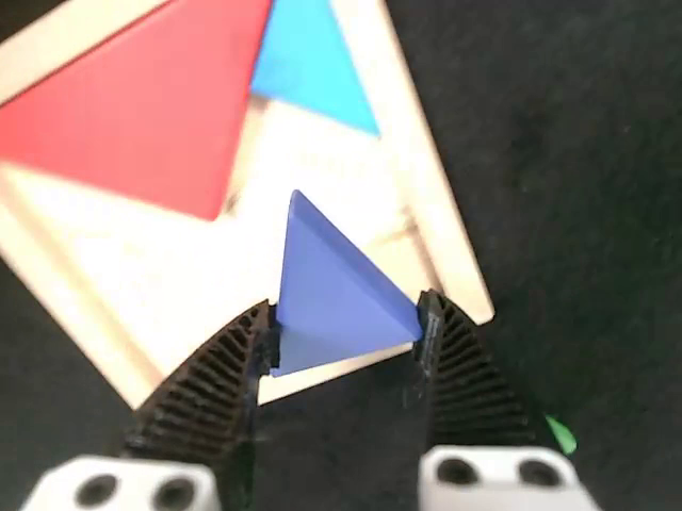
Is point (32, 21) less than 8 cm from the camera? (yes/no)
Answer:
no
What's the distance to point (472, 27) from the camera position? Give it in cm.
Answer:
12 cm
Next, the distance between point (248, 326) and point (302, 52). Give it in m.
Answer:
0.07 m
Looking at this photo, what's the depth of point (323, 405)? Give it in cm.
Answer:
18 cm
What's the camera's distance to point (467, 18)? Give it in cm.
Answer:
12 cm
